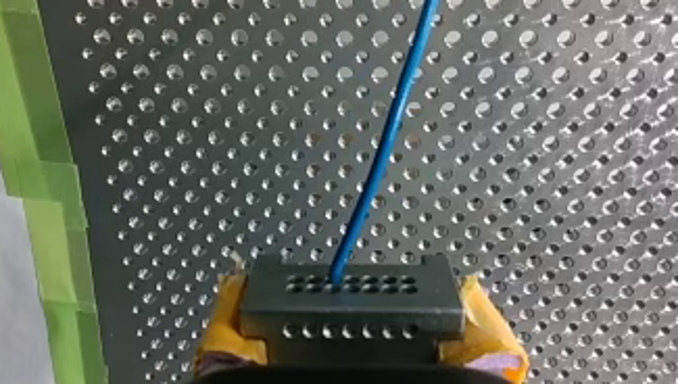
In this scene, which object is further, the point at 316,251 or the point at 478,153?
the point at 316,251

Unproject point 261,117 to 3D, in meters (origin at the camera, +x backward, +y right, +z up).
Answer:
(-0.377, -0.046, 0.044)

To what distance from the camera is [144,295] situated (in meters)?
0.442

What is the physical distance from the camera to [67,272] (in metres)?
0.438

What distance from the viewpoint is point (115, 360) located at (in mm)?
468

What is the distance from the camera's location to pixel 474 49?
1.148ft

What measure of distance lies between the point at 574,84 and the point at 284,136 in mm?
170

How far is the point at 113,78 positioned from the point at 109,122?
0.028 m

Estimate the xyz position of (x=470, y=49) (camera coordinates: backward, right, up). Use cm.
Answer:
(-35.0, 7.3, 7.9)

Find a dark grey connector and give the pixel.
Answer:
(351, 297)

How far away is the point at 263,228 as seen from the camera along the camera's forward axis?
0.409 meters

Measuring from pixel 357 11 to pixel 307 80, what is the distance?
48 millimetres

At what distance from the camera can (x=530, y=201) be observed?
38.5 cm

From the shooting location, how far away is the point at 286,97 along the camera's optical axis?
0.371 meters

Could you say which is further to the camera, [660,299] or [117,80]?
[660,299]

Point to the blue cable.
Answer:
(397,120)

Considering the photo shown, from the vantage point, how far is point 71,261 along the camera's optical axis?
434mm

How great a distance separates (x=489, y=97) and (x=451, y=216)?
7.9cm

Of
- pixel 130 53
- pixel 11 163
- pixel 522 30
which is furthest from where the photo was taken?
pixel 11 163
